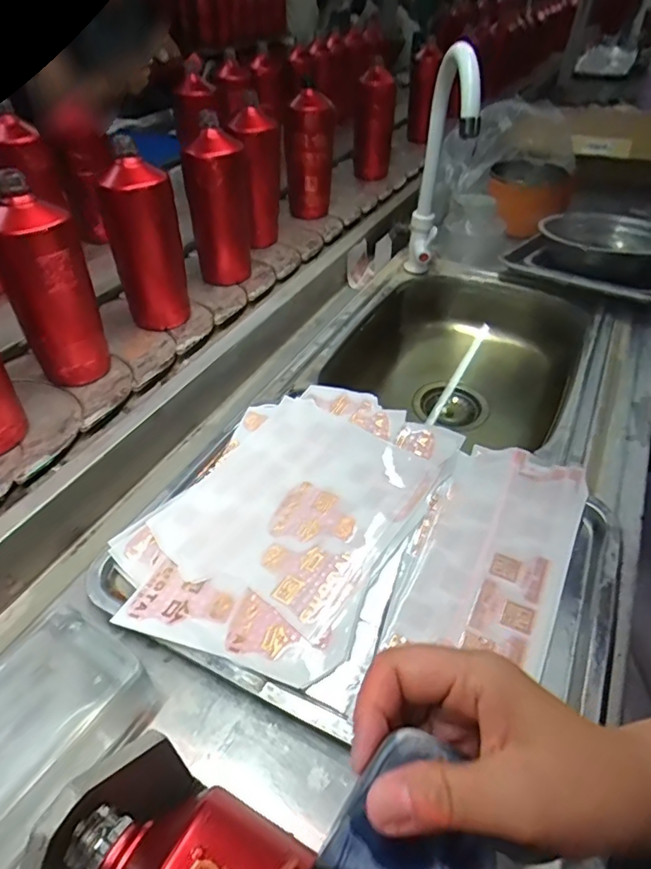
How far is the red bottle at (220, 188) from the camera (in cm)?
73.6
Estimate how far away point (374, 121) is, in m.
1.046
